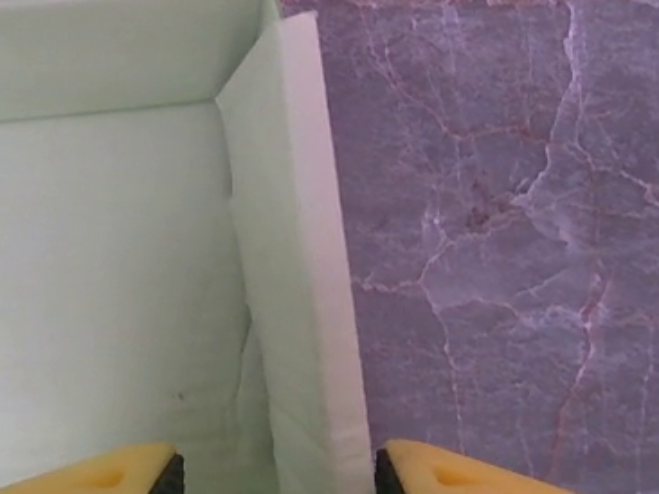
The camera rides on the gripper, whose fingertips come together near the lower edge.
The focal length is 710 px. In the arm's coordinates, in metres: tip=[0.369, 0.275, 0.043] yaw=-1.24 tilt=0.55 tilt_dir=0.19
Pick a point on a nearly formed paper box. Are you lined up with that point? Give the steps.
Nearly formed paper box: at (20, 220)
Spot straight below the gripper: (276, 461)
Offset right in the picture ≈ -0.041 m
Offset up in the picture ≈ 0.034 m
Picture right, in the arm's axes = (cos(yaw), sin(yaw)) = (cos(-1.24), sin(-1.24)) = (0.325, -0.946)
Picture up, in the arm's axes = (-sin(yaw), cos(yaw)) = (0.946, 0.325)
Move = offset right × picture right + offset up × picture up = -0.041 × (0.325, -0.946) + 0.034 × (0.946, 0.325) = (0.019, 0.050) m
New position = tip + move = (0.369, 0.275) + (0.019, 0.050) = (0.388, 0.325) m
Length of the move = √(0.019² + 0.050²) = 0.053 m
Lined up (within 0.02 m)? 0.053 ≥ 0.02, so no
